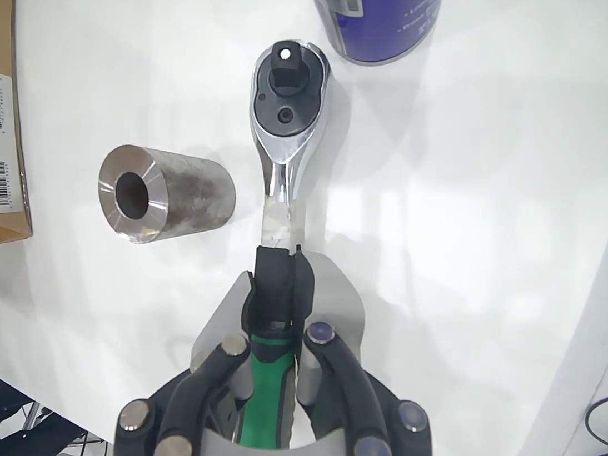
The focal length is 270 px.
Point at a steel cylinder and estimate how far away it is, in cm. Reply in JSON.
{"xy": [167, 194], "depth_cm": 10.3}
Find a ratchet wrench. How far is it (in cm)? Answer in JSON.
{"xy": [285, 134], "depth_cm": 9.9}
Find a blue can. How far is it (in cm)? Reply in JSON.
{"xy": [382, 6], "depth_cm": 7.2}
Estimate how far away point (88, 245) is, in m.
0.197
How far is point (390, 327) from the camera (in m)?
0.134
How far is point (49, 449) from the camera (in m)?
0.752
